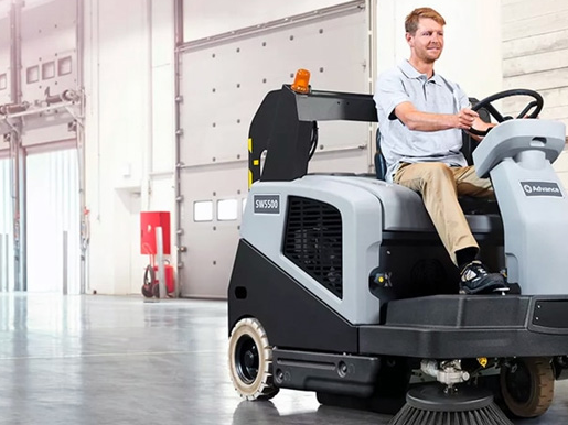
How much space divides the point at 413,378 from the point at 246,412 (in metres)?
0.90

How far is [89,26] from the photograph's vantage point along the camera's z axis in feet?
70.5

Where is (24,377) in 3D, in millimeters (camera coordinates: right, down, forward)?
(-1587, 1010, 6634)

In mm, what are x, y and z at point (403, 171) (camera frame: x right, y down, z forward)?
(544, -189, 4986)

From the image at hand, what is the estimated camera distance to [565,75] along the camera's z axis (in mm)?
9381

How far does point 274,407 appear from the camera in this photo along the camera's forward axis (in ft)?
17.3

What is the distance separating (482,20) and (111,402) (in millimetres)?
6991

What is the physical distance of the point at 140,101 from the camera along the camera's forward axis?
66.3ft

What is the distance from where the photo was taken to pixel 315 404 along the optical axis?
17.9 feet

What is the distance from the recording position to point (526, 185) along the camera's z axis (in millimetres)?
4521

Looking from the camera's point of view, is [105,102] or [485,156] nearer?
[485,156]

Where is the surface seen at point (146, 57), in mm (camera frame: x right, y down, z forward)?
(-2544, -2860, 20006)

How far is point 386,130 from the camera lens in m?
5.23

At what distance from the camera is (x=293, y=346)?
5.12 m

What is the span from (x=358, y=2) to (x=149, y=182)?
20.8 feet

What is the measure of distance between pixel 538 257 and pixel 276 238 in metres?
1.36

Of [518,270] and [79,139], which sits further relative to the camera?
[79,139]

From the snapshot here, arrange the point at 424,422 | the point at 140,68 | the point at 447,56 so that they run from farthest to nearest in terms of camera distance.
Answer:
the point at 140,68 > the point at 447,56 > the point at 424,422

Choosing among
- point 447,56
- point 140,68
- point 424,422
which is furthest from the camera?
point 140,68

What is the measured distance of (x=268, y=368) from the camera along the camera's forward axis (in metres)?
5.31

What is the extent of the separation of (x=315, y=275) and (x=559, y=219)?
44.8 inches

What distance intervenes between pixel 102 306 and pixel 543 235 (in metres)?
12.2
